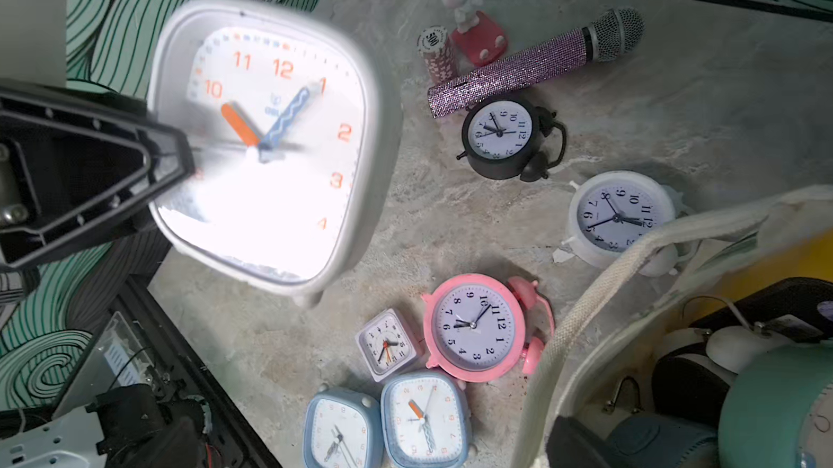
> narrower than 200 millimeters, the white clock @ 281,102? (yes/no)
yes
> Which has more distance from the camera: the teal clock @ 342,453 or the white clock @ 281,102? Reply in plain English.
I'd go with the teal clock.
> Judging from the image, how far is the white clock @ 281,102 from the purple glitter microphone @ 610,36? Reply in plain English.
It comes to 429 millimeters.
